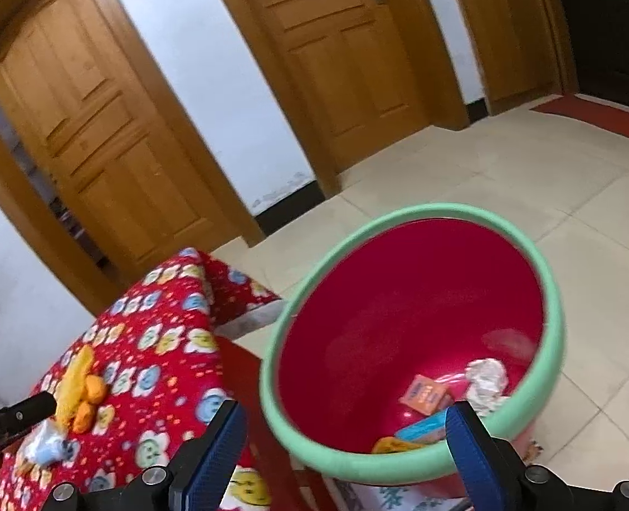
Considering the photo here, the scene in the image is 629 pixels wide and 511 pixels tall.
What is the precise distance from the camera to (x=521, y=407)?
14.4cm

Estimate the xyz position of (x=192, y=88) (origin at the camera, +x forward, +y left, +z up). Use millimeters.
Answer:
(1284, 526, 728)

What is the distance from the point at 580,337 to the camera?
2.023ft

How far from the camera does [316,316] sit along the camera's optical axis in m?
0.336

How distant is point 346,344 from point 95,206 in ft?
5.969

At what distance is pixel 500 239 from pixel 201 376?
0.882 ft

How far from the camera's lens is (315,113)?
68.22 inches

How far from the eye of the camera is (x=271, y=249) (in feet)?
5.206

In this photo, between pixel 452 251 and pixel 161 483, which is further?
pixel 452 251

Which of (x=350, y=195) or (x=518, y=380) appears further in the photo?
(x=350, y=195)

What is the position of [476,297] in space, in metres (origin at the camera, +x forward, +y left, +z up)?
(0.333, -0.170, -0.041)

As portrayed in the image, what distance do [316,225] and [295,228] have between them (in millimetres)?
120

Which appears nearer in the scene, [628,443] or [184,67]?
[628,443]

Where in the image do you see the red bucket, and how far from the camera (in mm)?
[413, 324], 386 mm

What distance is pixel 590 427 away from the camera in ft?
1.490

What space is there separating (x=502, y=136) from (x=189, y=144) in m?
1.522

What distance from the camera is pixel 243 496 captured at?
0.523 ft

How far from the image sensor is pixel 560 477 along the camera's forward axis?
0.417 meters
